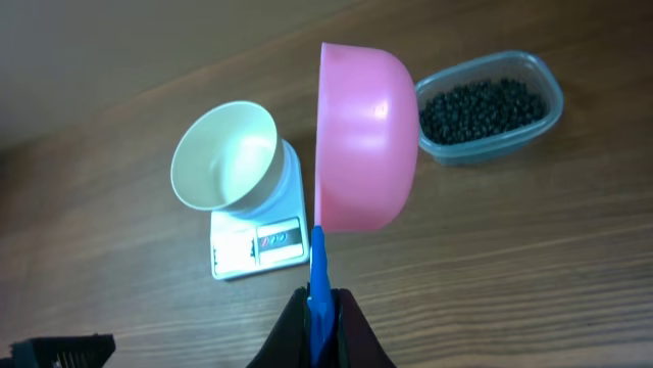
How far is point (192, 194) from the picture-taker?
18.19 inches

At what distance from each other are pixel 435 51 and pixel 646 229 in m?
0.35

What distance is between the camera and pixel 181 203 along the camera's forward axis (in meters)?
0.58

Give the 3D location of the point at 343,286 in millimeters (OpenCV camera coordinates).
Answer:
(26, 132, 424)

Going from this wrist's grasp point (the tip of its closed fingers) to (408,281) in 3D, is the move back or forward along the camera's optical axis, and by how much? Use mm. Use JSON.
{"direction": "forward", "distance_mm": 305}

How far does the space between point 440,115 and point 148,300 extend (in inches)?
20.18

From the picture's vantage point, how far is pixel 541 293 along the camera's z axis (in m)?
0.35

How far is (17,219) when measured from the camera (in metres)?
0.73

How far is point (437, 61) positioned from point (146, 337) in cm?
61.3

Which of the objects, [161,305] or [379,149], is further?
[161,305]

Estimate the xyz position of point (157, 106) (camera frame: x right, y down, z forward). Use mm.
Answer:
(-362, -167, 720)

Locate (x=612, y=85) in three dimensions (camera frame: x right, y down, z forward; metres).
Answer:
(0.364, -0.123, 0.412)

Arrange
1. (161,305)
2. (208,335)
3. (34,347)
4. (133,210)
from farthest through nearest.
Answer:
(133,210) > (161,305) > (208,335) > (34,347)

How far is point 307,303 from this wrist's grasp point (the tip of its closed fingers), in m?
0.02

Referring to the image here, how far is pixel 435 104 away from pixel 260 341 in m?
0.38

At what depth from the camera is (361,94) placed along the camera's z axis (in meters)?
0.09

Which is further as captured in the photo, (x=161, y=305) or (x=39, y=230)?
(x=39, y=230)

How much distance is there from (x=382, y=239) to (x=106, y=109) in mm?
738

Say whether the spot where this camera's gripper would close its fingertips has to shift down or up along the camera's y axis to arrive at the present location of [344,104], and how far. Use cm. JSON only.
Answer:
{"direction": "up", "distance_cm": 5.7}

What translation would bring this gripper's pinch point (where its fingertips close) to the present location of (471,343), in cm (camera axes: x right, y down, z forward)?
(16.0, 13.7, 25.8)

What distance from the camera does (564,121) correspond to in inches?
16.31

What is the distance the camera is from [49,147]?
31.77 inches

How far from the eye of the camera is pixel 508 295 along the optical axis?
359 mm

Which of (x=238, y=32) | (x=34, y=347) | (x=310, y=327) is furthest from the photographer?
(x=238, y=32)

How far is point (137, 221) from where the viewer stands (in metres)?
0.60

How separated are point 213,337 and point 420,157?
1.248 ft
